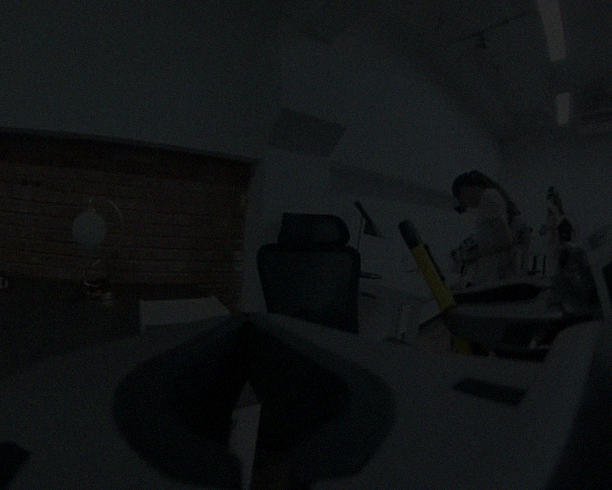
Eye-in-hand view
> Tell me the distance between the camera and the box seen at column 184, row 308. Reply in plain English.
From the viewpoint of this photo, the box seen at column 184, row 308 is 23.9 in away.
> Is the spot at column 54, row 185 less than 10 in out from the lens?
no
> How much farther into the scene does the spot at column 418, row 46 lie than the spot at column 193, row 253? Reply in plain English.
Depth-wise, the spot at column 418, row 46 exceeds the spot at column 193, row 253 by 43.7 in.
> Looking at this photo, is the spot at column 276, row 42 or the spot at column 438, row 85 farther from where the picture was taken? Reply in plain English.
For the spot at column 276, row 42 versus the spot at column 438, row 85, the deeper object is the spot at column 438, row 85.
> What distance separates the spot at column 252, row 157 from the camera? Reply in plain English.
Measured from the camera, the spot at column 252, row 157 is 42.4 in away.
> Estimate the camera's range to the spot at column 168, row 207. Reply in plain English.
Measured from the camera, the spot at column 168, row 207 is 38.2 in away.
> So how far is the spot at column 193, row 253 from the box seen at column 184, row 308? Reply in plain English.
The Euclidean distance from the spot at column 193, row 253 to the box seen at column 184, row 308 measures 20.9 in.
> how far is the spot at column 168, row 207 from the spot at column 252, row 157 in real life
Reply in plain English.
The real-world distance between the spot at column 252, row 157 and the spot at column 168, row 207 is approximately 19.1 in.
